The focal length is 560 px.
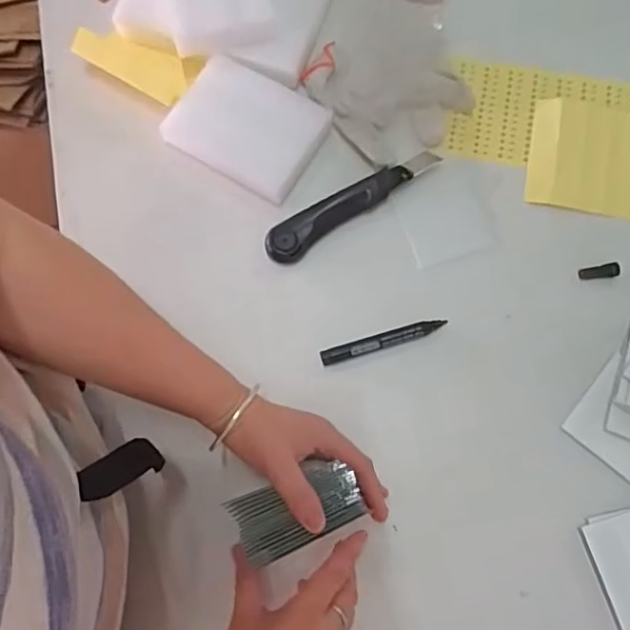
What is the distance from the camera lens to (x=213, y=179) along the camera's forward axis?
21.48 inches

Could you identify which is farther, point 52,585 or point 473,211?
point 473,211

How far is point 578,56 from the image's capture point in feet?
2.612

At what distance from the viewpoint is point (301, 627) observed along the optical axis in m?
0.380

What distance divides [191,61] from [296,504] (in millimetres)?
441

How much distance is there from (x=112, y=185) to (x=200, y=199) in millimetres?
86

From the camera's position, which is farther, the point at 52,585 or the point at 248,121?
the point at 248,121

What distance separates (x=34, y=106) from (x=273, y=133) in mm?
332

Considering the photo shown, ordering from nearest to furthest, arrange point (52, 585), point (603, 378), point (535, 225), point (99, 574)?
point (52, 585) < point (99, 574) < point (603, 378) < point (535, 225)

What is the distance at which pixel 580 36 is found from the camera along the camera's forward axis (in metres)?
0.777

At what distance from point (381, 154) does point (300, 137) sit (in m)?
0.080

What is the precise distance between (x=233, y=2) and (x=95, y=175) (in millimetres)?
266

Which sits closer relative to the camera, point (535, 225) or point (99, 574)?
point (99, 574)

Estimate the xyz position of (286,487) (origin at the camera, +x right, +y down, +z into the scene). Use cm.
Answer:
(-2.0, 12.0, 39.2)

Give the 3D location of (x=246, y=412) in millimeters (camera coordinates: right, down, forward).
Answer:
(-51, 72, 417)

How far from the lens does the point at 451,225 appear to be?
0.541 meters

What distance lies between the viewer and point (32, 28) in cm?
66.5

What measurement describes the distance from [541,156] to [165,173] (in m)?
0.374

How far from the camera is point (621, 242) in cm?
53.7

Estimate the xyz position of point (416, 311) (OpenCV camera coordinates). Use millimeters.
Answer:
(93, -3, 518)

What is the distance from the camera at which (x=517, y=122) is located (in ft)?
1.886

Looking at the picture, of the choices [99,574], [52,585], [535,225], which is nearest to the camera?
[52,585]

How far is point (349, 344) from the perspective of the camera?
506 millimetres
